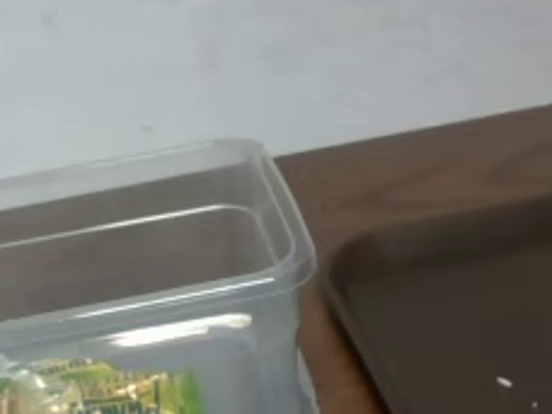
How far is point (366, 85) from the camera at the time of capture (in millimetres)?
634

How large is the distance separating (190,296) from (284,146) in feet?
1.23

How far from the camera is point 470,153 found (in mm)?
606

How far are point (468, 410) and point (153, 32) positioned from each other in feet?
1.18

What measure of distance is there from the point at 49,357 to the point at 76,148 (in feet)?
1.12

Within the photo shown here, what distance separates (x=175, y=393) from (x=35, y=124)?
34.3 cm

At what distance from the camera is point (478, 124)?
2.158 ft

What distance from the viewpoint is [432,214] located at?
52.9 cm

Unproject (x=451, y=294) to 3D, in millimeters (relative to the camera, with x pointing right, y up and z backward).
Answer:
(93, -48, -435)

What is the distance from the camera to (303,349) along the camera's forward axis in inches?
16.00

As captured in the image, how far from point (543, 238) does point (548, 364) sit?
12.1cm

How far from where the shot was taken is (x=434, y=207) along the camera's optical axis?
21.12 inches

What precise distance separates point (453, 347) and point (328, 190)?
0.680 feet

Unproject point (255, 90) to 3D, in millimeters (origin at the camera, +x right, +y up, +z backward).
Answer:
(-18, 87, -614)

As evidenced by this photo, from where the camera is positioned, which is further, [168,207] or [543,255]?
[543,255]

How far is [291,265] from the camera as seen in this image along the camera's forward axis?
280 millimetres

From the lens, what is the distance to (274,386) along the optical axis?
0.31 meters

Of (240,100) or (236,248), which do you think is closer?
(236,248)

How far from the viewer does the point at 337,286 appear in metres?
0.45

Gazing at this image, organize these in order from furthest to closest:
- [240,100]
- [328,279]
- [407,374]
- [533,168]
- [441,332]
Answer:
1. [240,100]
2. [533,168]
3. [328,279]
4. [441,332]
5. [407,374]

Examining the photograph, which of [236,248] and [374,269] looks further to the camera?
[374,269]

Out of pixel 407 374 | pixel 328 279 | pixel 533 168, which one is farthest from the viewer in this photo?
pixel 533 168

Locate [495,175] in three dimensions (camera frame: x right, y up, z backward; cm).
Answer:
(14.9, 2.0, -57.3)
